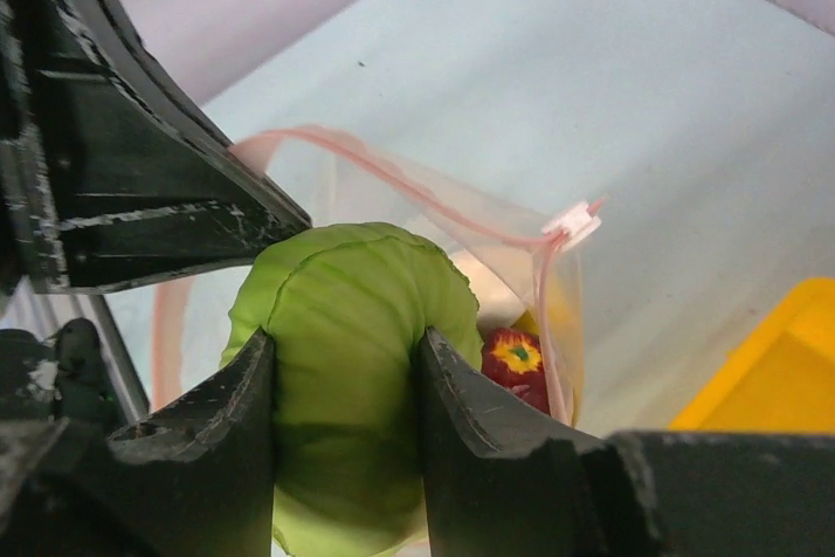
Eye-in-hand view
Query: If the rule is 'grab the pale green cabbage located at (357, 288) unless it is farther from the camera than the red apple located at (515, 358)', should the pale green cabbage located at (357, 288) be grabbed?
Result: Yes
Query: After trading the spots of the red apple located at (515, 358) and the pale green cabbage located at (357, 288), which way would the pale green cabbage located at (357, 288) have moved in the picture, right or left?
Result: Right
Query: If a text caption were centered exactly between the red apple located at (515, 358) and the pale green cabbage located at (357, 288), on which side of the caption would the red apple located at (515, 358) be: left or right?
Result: Right
